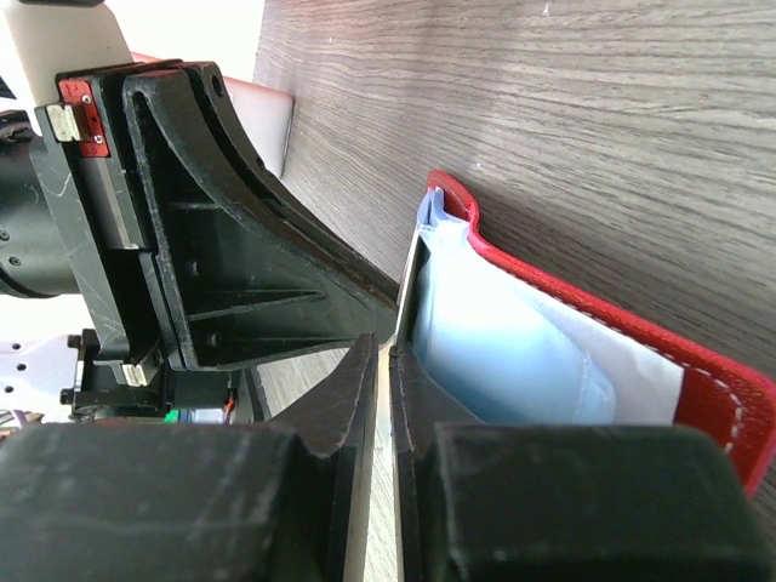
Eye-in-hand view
Operator: In this wrist-cam shot, is the red folding card holder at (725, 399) right of the fingers? (yes/no)
Robot: yes
